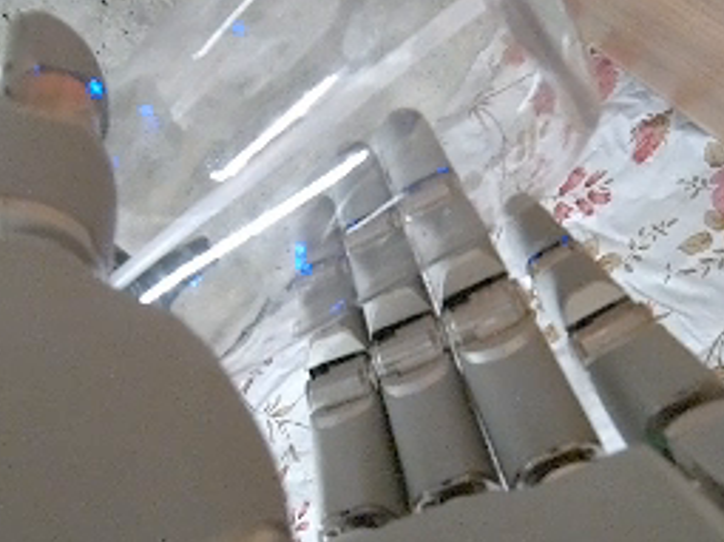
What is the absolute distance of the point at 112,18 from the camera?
664 mm

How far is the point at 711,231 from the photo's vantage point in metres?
0.535

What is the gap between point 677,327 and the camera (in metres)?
0.524

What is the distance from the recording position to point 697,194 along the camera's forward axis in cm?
55.5

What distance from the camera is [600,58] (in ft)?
2.189

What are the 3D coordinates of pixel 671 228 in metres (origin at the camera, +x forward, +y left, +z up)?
(0.561, -0.268, 0.031)

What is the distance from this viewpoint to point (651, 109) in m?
0.610

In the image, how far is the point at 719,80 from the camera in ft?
1.417

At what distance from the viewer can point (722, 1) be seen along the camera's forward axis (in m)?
0.341

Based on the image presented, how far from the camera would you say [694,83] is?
0.479 meters
